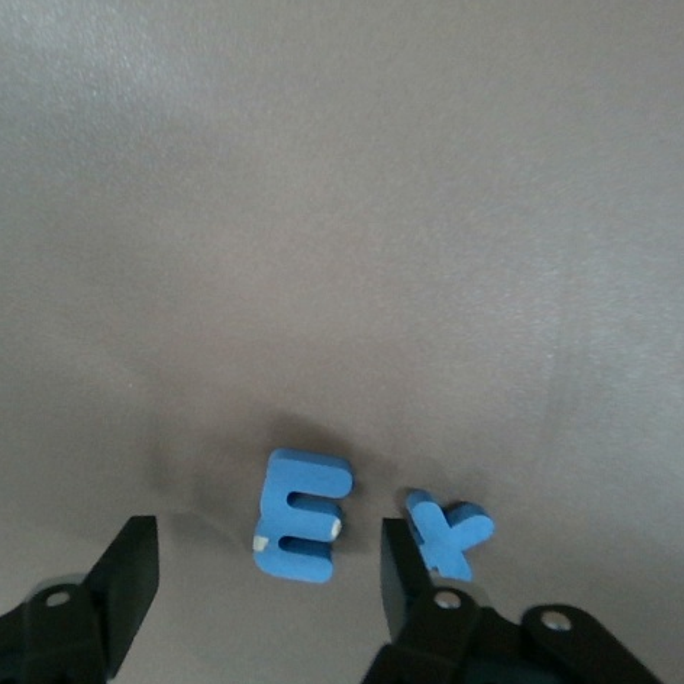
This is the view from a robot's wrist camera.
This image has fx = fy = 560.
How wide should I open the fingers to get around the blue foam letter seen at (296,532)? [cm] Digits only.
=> 2.3
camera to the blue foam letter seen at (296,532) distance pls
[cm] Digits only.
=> 15.8
